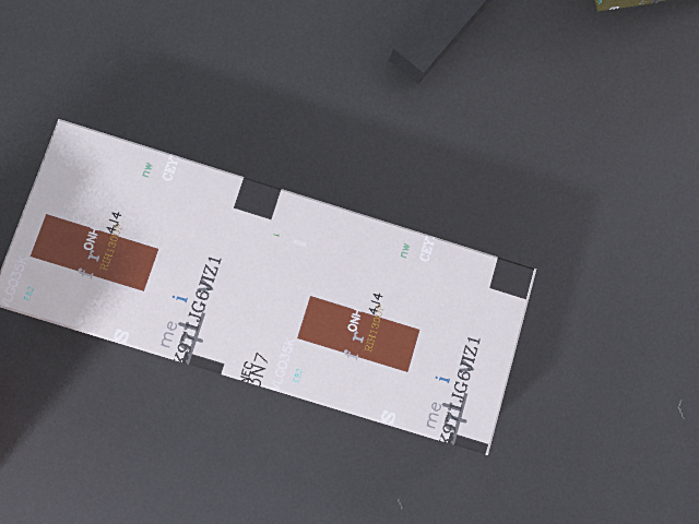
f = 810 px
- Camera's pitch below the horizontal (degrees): 80
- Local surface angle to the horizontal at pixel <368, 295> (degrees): 0
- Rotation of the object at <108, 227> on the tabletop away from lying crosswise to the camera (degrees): 17
